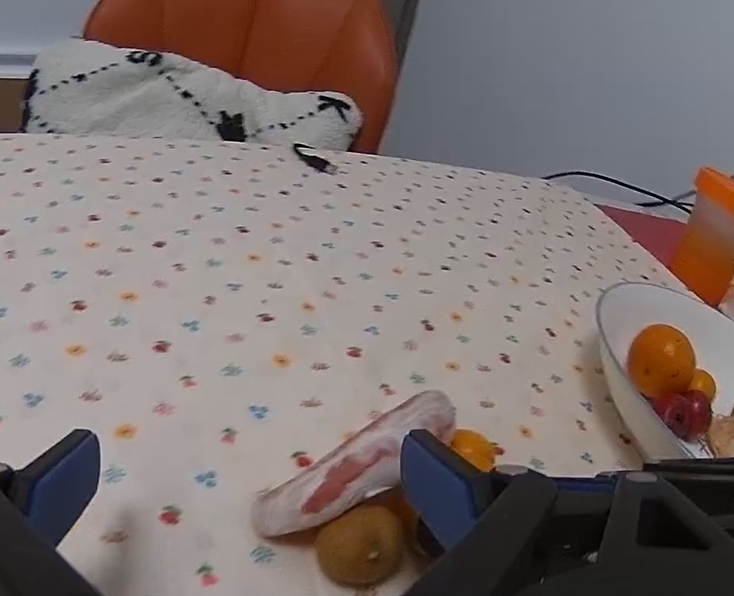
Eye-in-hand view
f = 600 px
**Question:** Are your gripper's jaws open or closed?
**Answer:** The gripper's jaws are open.

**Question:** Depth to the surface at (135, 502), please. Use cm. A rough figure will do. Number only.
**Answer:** 18

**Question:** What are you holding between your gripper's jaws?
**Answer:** Nothing

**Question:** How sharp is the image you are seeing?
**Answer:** Slightly soft and grainy

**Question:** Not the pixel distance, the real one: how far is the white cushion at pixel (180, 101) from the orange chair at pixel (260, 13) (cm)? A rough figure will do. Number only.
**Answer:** 23

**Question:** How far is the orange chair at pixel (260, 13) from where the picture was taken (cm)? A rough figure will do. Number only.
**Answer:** 85

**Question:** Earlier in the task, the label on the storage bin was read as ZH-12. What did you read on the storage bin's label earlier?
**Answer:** The storage bin's label read ZH-12.

